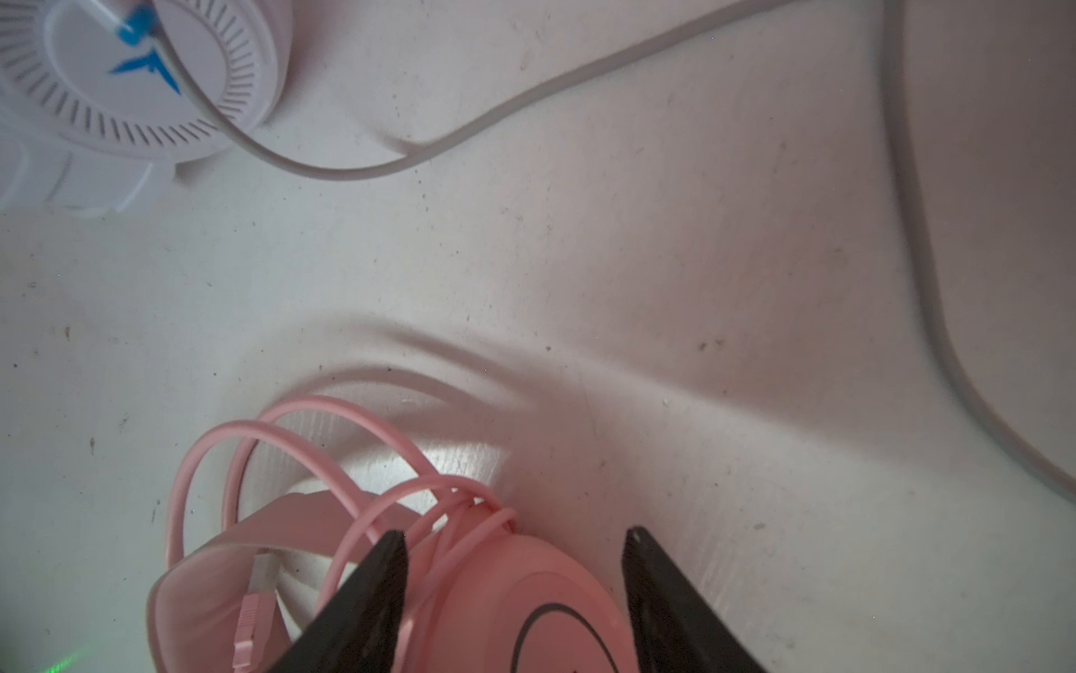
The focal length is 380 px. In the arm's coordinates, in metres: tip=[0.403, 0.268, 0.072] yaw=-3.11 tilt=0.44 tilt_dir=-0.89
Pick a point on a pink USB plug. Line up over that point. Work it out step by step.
Pink USB plug: pixel (259, 601)
Where the gripper would land: (551, 452)
Error right in the picture ≈ -0.129 m
Error up in the picture ≈ -0.073 m
Picture right, in the arm's axes = (cos(yaw), sin(yaw)) = (cos(-3.11), sin(-3.11)) = (-1.000, -0.032)
Picture up, in the arm's axes = (-sin(yaw), cos(yaw)) = (0.032, -1.000)
Move = error right × picture right + error up × picture up = -0.129 × (-1.000, -0.032) + (-0.073) × (0.032, -1.000) = (0.127, 0.077) m
Goal = tip + move = (0.403, 0.268) + (0.127, 0.077) = (0.530, 0.345) m
Length of the move = √(0.127² + 0.077²) = 0.149 m
Lined up already (within 0.02 m)? 0.149 ≥ 0.02, so no
